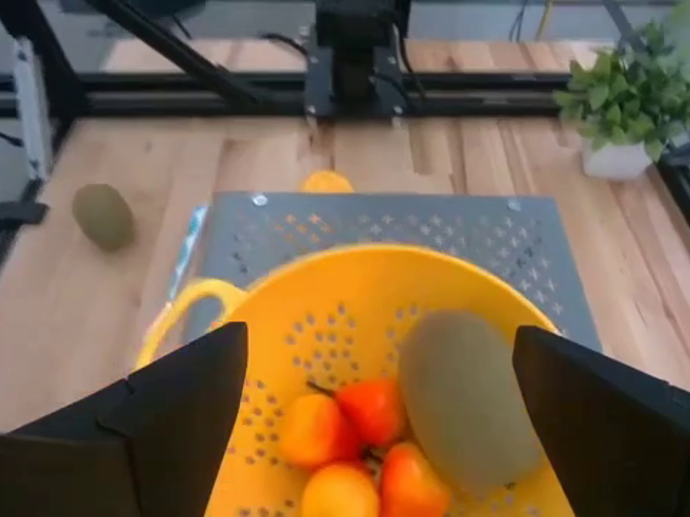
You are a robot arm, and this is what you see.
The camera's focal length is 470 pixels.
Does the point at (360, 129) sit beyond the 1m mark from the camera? No
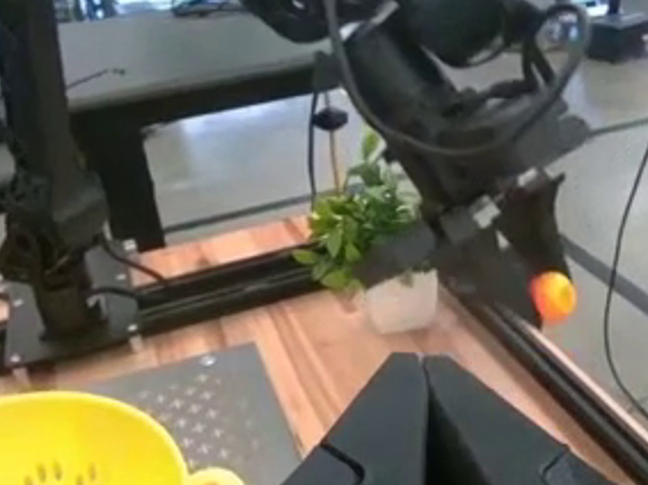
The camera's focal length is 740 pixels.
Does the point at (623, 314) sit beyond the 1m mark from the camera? Yes
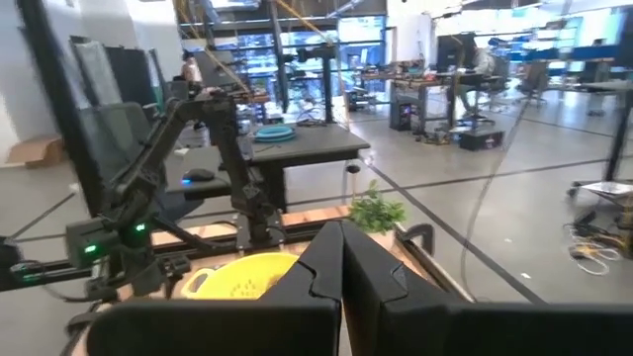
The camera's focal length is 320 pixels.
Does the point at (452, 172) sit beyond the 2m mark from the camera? Yes
